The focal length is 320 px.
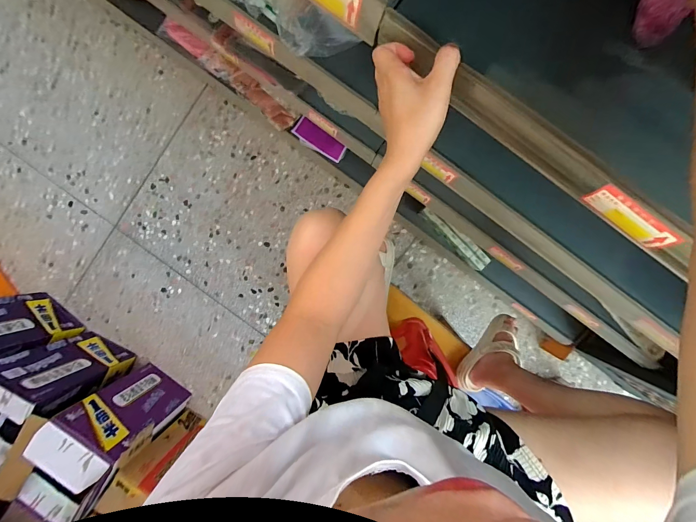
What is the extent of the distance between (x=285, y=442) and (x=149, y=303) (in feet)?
4.49

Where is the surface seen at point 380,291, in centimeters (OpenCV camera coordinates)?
(4.9, 4.7, 48.8)

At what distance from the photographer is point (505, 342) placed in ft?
2.76

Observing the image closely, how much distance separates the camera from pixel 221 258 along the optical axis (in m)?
1.33

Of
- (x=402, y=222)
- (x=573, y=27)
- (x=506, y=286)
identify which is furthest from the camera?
(x=402, y=222)

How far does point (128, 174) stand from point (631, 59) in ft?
5.30

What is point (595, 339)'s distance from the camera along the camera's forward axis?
104.0 cm

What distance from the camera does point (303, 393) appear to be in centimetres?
31.5

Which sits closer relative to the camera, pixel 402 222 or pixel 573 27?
pixel 573 27

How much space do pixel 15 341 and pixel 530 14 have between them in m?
1.70

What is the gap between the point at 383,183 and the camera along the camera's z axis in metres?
0.34

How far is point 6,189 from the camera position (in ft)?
4.63

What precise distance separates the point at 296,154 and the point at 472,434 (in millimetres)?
1141

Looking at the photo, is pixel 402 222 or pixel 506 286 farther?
pixel 402 222

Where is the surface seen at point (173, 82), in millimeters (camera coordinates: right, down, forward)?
(-737, -753, 1346)

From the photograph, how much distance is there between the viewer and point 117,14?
129.8 cm

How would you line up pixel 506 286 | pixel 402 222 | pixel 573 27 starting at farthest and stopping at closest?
pixel 402 222 → pixel 506 286 → pixel 573 27

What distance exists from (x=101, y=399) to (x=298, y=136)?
1107mm

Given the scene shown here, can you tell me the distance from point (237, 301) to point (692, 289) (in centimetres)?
131.4

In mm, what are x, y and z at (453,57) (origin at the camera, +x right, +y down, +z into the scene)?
(96, -184, 289)

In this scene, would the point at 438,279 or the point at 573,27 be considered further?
the point at 438,279

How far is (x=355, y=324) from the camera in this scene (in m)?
0.45

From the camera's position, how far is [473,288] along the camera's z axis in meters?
1.27
